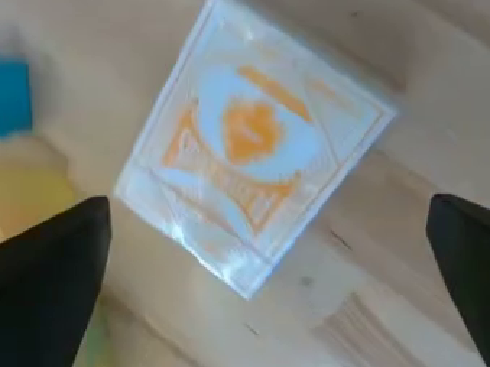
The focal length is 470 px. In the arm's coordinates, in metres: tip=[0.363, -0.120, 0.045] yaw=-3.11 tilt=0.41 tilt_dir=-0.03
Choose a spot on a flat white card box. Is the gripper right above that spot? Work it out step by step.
Flat white card box: at (255, 142)
Spot straight below the gripper: (316, 152)
Error right in the picture ~ -0.020 m
Error up in the picture ~ 0.001 m
Picture right, in the arm's axes = (cos(yaw), sin(yaw)) = (cos(-3.11), sin(-3.11)) = (-1.000, -0.032)
Picture up, in the arm's axes = (-sin(yaw), cos(yaw)) = (0.032, -1.000)
Move = error right * picture right + error up * picture up = -0.020 * (-1.000, -0.032) + 0.001 * (0.032, -1.000) = (0.020, 0.000) m
New position = tip + move = (0.363, -0.120) + (0.020, 0.000) = (0.383, -0.120) m
Distance to move = sqrt(0.020**2 + 0.000**2) = 0.02000 m
Lined up (within 0.02 m)? 0.02000 >= 0.02, so no
